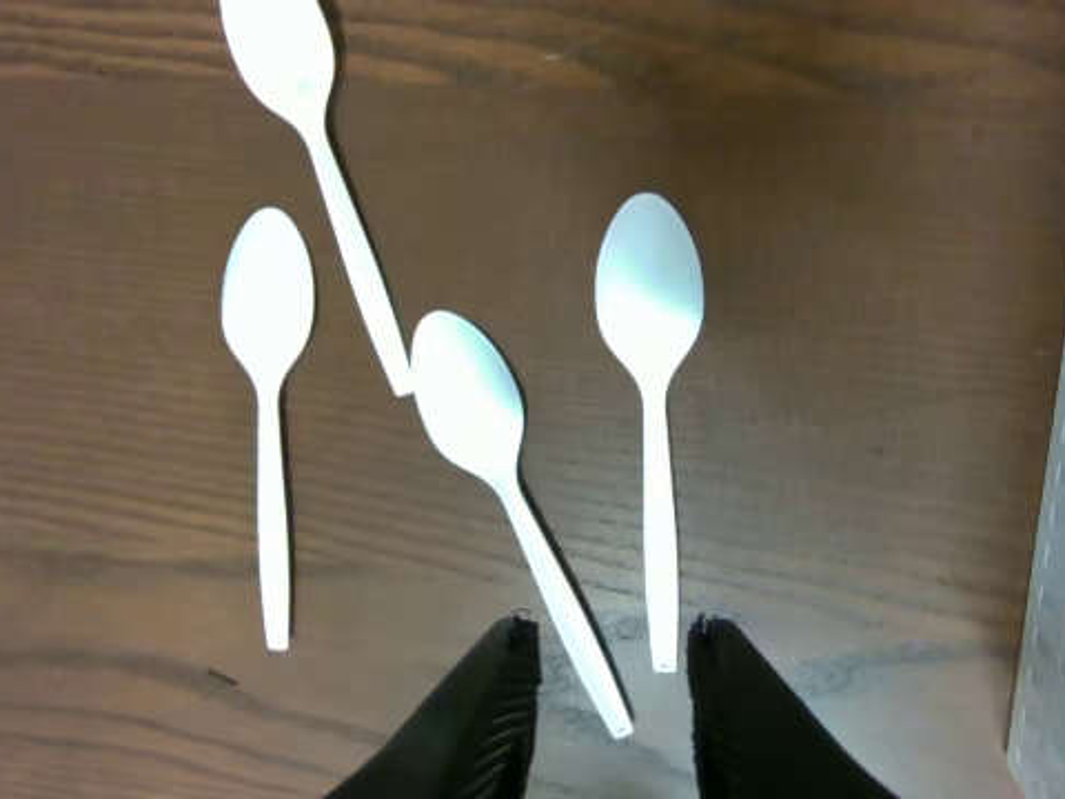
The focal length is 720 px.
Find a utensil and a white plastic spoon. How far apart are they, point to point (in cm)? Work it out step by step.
Utensil: at (469, 391), depth ≈ 26.2 cm
White plastic spoon: at (651, 274), depth ≈ 25.1 cm
Gap across the image ≈ 7.7 cm
Depth gap = 26.2 − 25.1 = 1.1 cm
Total distance = √(gap across the image² + depth gap²) = √(7.7² + 1.1²) = 7.8 cm
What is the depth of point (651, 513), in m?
0.258
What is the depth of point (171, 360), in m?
0.280
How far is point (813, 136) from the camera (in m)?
0.242
